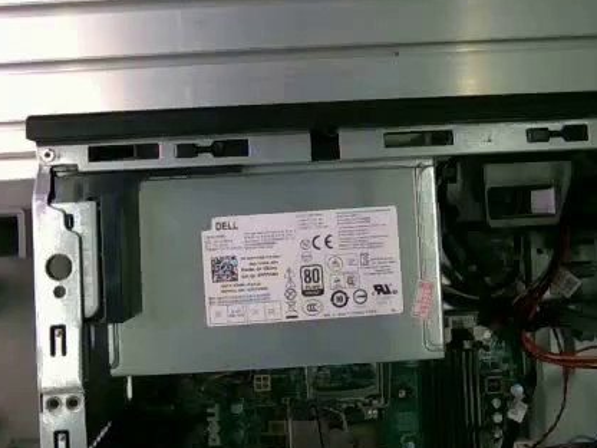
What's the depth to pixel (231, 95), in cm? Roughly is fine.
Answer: That's 38 centimetres.
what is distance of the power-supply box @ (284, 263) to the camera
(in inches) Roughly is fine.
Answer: Around 9 inches.
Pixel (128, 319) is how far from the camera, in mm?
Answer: It's about 216 millimetres away.
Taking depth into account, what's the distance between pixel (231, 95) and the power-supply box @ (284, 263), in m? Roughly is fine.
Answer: About 0.19 metres.
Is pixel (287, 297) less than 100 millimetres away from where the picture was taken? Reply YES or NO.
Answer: NO
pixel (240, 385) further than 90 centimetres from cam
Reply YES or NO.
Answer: NO
